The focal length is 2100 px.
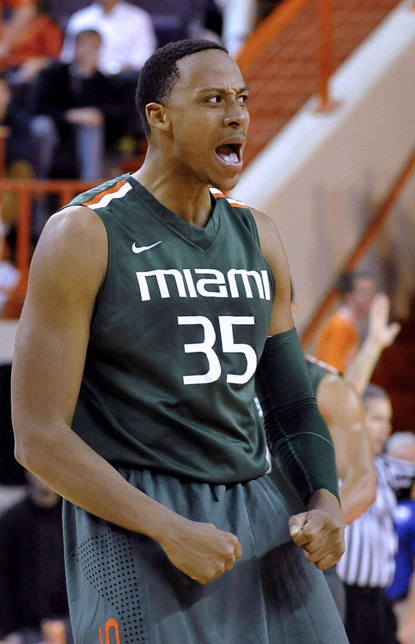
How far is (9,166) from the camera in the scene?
1641 cm

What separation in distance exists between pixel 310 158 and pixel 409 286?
357cm

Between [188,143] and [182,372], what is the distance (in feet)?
1.70

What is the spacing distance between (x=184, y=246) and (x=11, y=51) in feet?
53.0

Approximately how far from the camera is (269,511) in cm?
457

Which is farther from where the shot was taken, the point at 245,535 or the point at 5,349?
the point at 5,349

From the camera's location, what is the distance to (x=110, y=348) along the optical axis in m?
4.30

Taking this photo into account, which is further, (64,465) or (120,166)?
(120,166)

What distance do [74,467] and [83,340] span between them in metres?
0.29

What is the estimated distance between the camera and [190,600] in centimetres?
420

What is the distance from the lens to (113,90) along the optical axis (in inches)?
637

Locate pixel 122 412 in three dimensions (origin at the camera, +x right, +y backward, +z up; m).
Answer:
(-0.17, -4.32, -0.19)

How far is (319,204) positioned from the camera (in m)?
16.0

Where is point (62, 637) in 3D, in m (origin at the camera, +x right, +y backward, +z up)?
(-0.78, -11.30, -1.70)

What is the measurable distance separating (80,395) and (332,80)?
1292 cm

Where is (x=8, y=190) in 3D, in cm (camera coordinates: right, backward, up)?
(-142, -1498, 94)

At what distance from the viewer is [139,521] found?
404 centimetres

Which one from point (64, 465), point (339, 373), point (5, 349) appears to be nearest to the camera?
point (64, 465)

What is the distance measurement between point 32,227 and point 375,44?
3838mm

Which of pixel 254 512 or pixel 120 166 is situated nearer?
pixel 254 512

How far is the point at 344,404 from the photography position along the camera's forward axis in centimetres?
793

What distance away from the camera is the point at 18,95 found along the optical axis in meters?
17.5

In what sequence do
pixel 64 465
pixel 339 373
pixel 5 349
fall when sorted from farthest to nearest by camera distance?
pixel 5 349, pixel 339 373, pixel 64 465
